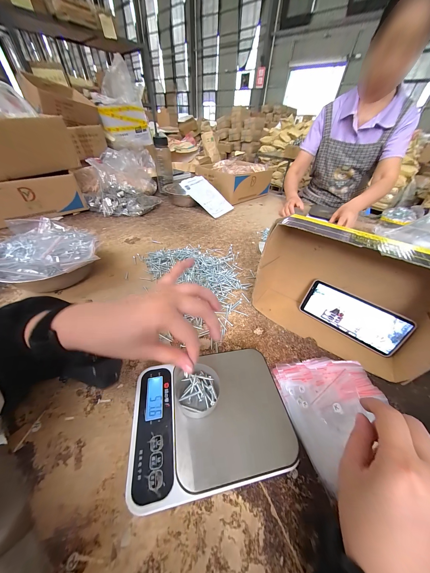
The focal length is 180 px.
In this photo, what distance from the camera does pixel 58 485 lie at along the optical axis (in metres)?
0.200

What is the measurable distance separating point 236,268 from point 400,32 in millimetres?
906

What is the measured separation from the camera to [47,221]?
17.70 inches

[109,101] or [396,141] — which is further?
[109,101]

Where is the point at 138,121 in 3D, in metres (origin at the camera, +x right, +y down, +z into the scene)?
(-0.529, -1.144, 1.265)

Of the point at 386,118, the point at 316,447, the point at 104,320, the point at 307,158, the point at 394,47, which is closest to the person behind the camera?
the point at 104,320

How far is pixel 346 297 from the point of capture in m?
0.349

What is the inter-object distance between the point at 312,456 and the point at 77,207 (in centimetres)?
99.6

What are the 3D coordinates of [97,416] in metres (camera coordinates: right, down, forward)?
(-0.158, 0.176, 0.247)

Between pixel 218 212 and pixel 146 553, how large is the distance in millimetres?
846

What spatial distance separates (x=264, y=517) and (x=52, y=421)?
27.6 cm

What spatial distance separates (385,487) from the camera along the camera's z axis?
5.01 inches

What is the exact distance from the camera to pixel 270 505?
0.647ft

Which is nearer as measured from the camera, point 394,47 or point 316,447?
point 316,447

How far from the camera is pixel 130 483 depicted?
0.192m

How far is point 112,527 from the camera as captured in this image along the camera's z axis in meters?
0.180

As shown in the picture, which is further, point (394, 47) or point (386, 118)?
point (386, 118)

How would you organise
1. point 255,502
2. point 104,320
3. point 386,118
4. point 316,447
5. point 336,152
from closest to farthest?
point 104,320 → point 255,502 → point 316,447 → point 386,118 → point 336,152

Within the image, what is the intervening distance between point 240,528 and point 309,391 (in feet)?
0.549

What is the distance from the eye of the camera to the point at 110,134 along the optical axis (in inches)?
48.55

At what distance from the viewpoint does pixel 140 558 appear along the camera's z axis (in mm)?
169

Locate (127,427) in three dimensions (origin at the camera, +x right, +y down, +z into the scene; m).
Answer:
(-0.115, 0.185, 0.240)

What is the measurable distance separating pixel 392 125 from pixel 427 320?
0.905 metres
